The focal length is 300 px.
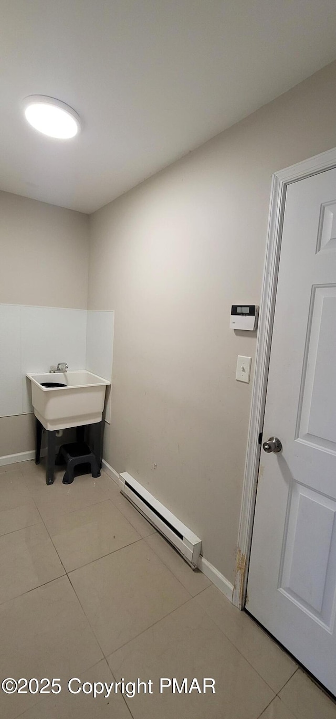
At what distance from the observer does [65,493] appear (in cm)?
235

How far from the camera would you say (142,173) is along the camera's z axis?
1994 mm

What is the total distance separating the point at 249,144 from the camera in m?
1.35

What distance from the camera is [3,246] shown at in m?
2.49

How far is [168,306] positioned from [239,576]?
59.4 inches

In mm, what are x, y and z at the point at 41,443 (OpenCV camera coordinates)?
(-1213, 801, 2828)

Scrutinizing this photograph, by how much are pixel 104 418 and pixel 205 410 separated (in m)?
1.40

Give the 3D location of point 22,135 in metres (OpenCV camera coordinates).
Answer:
(-0.81, -1.25, 1.64)

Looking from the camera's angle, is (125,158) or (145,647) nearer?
(145,647)

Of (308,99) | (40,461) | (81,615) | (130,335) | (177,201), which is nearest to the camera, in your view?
(308,99)

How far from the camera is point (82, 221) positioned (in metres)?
2.87

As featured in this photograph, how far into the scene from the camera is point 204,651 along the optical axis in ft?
4.15

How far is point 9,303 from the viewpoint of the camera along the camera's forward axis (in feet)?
8.43

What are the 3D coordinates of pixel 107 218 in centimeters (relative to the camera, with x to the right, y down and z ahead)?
(-53, -123, 258)

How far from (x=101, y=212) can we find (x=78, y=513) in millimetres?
2505

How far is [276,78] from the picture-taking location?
45.6 inches

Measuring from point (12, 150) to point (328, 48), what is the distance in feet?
5.62

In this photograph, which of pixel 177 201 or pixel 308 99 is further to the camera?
pixel 177 201

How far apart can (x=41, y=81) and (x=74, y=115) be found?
20 cm

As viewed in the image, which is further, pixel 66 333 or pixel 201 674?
pixel 66 333

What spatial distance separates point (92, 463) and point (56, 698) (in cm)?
158

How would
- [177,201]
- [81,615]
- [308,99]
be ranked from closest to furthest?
[308,99]
[81,615]
[177,201]

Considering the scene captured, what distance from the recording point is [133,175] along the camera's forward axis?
2027 mm
